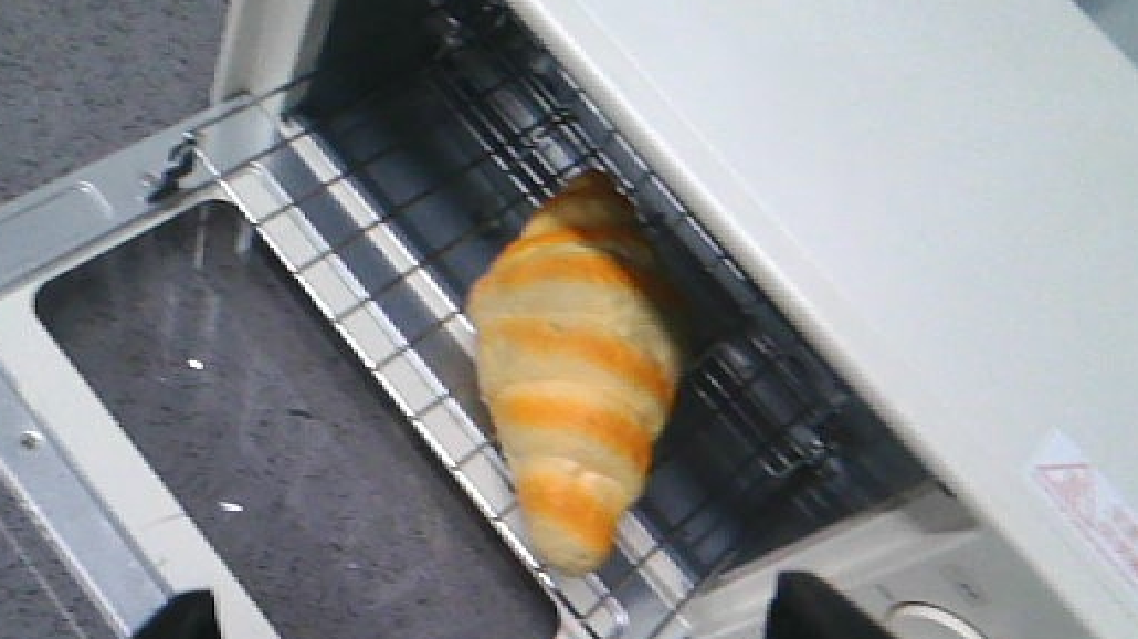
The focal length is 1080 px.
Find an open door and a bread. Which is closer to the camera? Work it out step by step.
Open door: at (301, 591), depth ≈ 41.5 cm
Bread: at (569, 368), depth ≈ 35.8 cm
Compare the depths: 35.8 < 41.5
Answer: bread
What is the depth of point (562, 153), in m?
0.51
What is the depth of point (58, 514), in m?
0.35
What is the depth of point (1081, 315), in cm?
33.5
